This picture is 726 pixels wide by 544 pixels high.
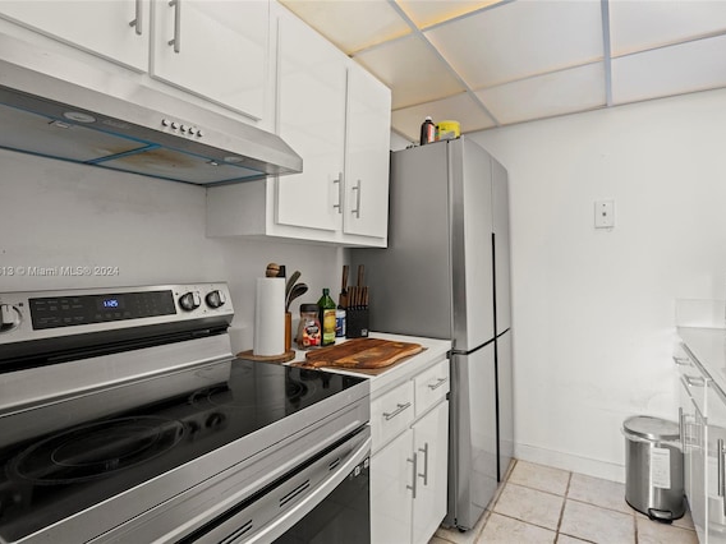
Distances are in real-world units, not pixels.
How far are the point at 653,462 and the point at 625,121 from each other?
1.89m

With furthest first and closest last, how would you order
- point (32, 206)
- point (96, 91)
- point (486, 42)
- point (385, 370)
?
point (486, 42) > point (385, 370) > point (32, 206) > point (96, 91)

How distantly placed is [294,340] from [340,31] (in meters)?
1.35

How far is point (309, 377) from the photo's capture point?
4.21 ft

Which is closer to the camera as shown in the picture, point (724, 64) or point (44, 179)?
point (44, 179)

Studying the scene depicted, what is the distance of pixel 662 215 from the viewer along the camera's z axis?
2.33 metres

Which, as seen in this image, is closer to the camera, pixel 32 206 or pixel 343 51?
pixel 32 206

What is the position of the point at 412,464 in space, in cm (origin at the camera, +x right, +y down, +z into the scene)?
(19, 75, 158)

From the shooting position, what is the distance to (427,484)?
171 centimetres

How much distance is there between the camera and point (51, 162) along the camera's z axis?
3.68 ft

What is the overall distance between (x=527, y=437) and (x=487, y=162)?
5.90 feet

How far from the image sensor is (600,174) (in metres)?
2.49

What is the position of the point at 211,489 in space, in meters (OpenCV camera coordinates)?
(-0.28, 0.40, 0.75)

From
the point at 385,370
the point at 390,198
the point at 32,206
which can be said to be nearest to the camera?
the point at 32,206

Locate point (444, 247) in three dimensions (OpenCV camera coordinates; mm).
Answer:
(395, -121, 1984)

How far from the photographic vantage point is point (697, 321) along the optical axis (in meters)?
2.21

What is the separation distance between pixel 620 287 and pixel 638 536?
1287mm

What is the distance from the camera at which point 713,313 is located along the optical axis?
7.16 feet

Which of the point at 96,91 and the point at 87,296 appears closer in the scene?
the point at 96,91

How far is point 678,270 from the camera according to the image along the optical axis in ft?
7.49

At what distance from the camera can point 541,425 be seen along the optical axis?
2649 mm

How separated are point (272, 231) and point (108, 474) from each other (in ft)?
2.90

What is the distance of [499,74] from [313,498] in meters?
2.04
